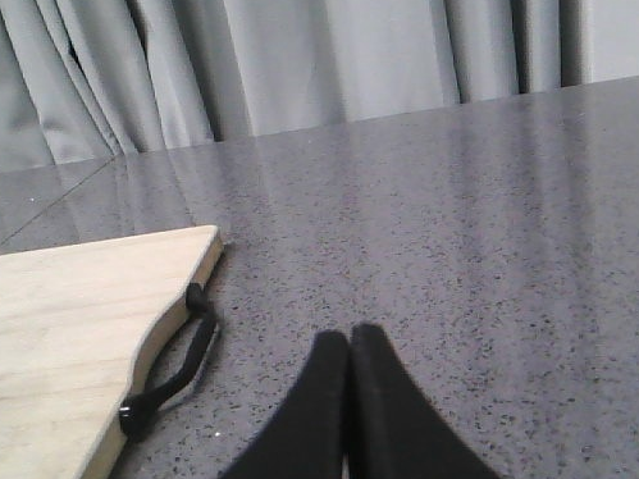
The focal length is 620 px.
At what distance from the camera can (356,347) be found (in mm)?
105

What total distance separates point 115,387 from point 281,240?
18.1cm

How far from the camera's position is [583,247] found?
343 millimetres

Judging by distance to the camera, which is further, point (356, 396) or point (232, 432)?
point (232, 432)

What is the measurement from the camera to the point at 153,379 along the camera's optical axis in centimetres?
30.7

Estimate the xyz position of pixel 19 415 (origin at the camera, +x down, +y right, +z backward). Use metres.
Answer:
(0.071, -0.121, -0.269)

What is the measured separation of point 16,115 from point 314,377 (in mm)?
777

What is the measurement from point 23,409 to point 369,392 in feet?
0.748

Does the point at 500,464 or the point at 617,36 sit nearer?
the point at 500,464

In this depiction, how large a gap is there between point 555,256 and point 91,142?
1.954ft

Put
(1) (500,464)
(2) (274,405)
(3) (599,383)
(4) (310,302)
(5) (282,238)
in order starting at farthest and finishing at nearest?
(5) (282,238) → (4) (310,302) → (2) (274,405) → (3) (599,383) → (1) (500,464)

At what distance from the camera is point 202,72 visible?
2.390 feet

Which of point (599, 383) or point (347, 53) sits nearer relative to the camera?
point (599, 383)

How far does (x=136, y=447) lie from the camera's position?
0.265 metres

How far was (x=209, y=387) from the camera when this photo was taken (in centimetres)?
29.2

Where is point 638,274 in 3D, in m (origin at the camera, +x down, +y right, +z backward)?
(0.018, 0.159, -0.308)

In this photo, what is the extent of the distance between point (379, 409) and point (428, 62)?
65.4cm

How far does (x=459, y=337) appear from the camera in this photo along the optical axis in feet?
0.949

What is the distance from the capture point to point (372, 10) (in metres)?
0.682

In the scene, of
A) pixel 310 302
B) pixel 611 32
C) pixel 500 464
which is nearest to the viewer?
pixel 500 464

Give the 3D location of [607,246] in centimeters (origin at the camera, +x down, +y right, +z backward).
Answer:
(0.4, 15.9, -34.0)

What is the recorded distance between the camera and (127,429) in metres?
0.265

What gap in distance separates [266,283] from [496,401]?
0.169 m
